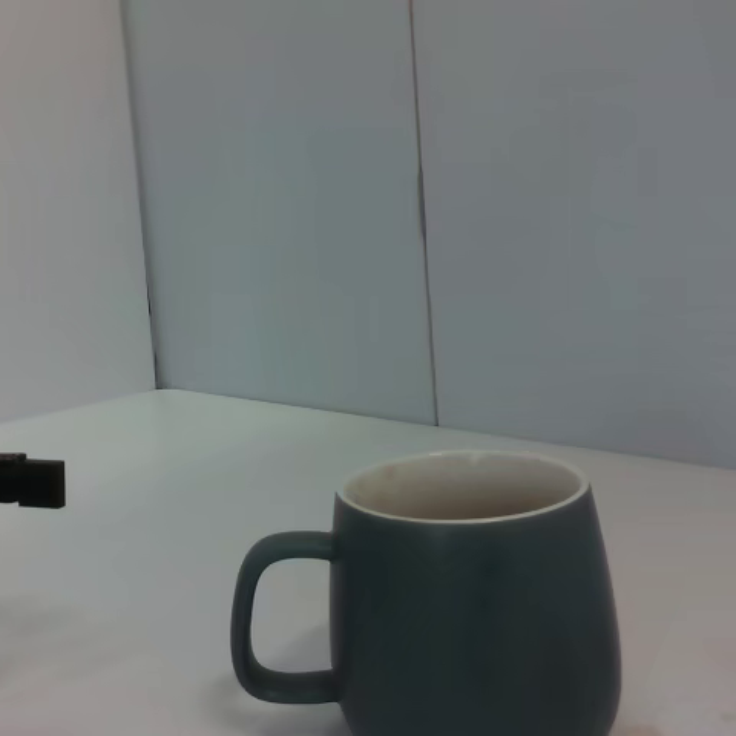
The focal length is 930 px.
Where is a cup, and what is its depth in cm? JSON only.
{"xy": [476, 600], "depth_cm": 26.8}
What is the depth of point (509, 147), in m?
0.628
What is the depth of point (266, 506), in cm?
58.1
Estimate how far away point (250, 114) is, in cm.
80.9
